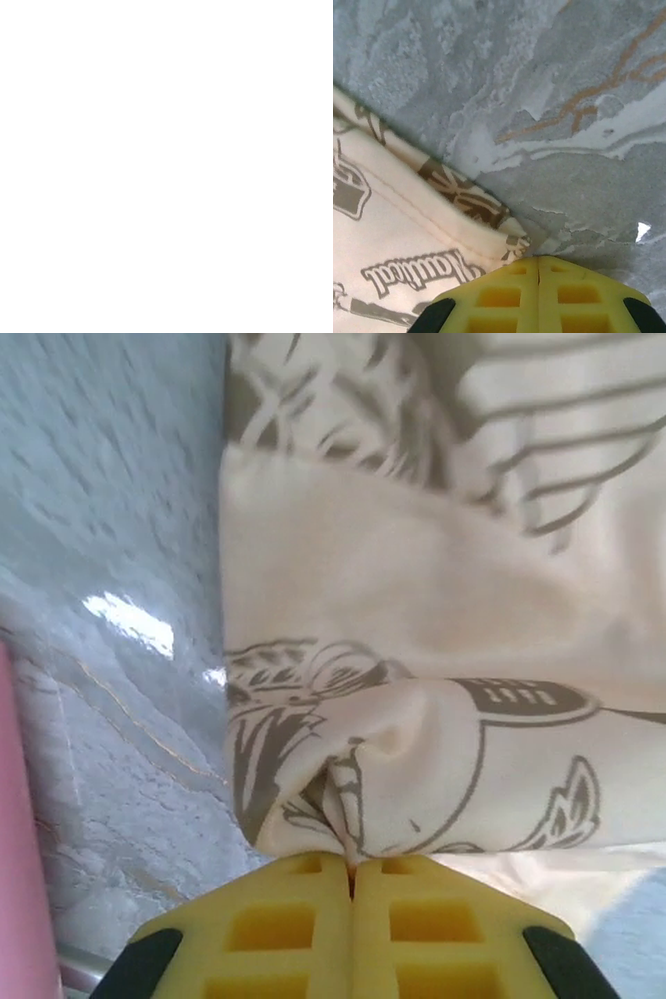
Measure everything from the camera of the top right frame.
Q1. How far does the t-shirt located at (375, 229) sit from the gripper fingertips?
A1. Approximately 0.061 m.

